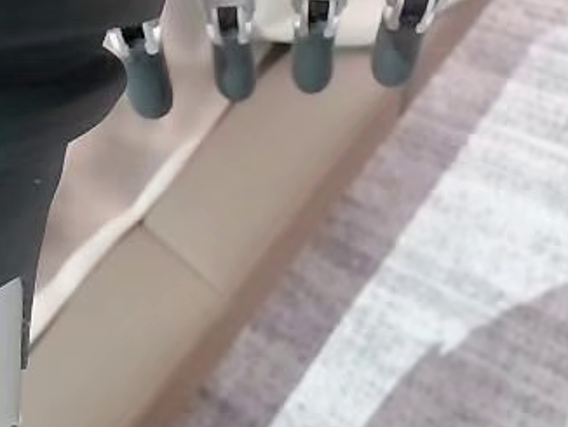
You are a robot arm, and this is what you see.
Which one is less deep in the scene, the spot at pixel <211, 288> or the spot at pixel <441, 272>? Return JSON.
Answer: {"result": "spot at pixel <211, 288>"}
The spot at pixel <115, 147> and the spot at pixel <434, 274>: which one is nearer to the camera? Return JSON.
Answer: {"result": "spot at pixel <115, 147>"}
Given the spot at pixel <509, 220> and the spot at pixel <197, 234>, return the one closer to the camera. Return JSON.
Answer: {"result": "spot at pixel <197, 234>"}
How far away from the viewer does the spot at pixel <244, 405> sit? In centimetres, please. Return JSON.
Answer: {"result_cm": 54.7}
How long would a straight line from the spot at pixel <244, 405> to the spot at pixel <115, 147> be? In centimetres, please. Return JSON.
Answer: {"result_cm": 32.1}
